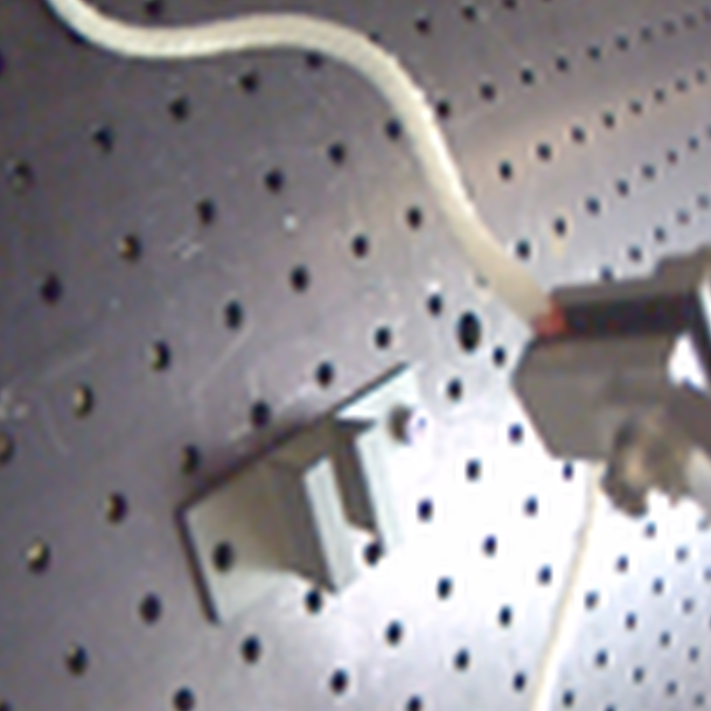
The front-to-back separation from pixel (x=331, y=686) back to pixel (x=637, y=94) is 8.0 centimetres.
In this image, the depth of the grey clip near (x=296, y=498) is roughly 19.7 centimetres.
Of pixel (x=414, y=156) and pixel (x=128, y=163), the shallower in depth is pixel (x=128, y=163).
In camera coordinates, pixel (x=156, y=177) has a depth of 19.3 centimetres.
